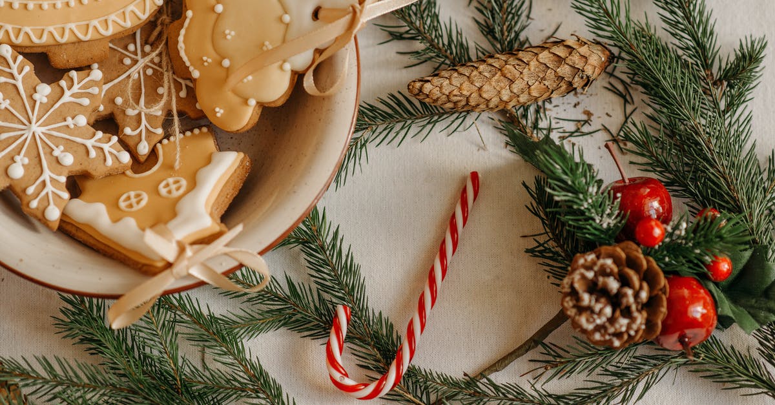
please estimate depth for the gingerbread cookie at <158, 200>
[m] Round it.
Answer: About 0.39 m.
What depth does the camera see the red and white striped candy cane at <415, 320> at (m)? Round it.
Answer: Somewhere near 0.44 m.
I want to know how far the twine string is from the camera. [m] Round it.
Answer: It's roughly 0.40 m from the lens.
